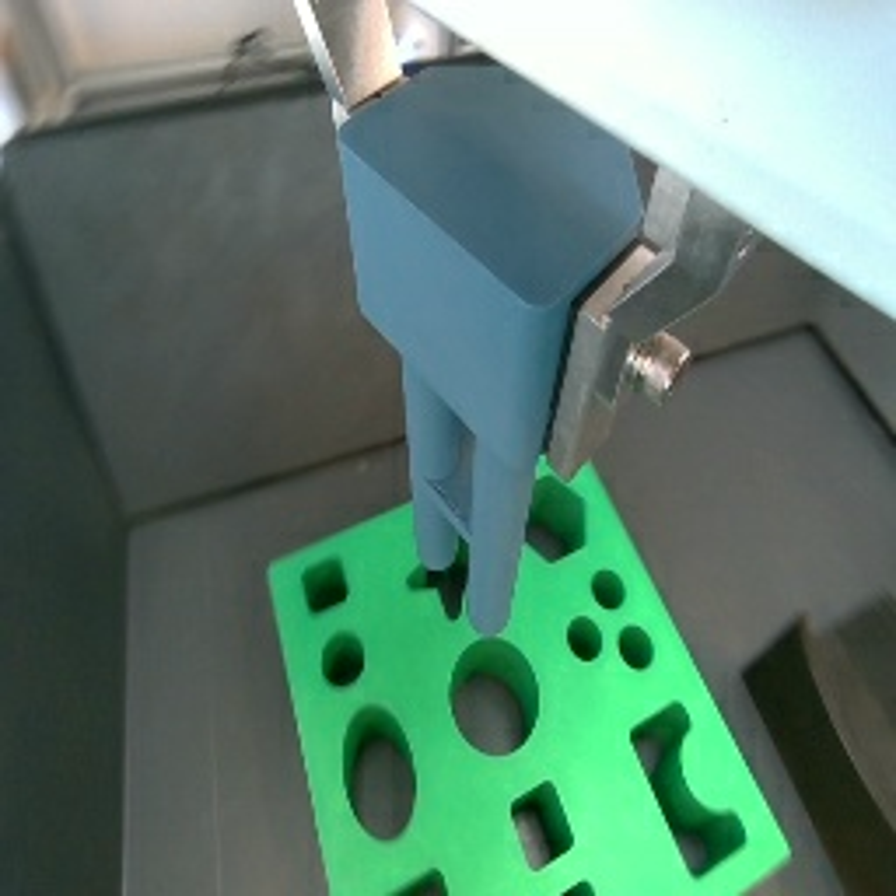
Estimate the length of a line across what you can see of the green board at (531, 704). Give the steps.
Physical span ≈ 23.3 cm
Endpoints: (304, 753), (695, 670)
Apparent span = √((695 − 304)² + (753 − 670)²) = 400 px
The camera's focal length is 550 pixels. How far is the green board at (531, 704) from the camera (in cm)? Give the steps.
Depth = focal length × physical span / apparent span = 550 × 23.3 / 400 = 32.0 cm
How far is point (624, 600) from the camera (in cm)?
35.2
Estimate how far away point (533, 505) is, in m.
0.417
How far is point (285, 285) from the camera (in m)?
0.417
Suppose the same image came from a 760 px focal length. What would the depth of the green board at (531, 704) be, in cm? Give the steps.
Depth = focal length × physical span / apparent span = 760 × 23.3 / 400 = 44.3 cm
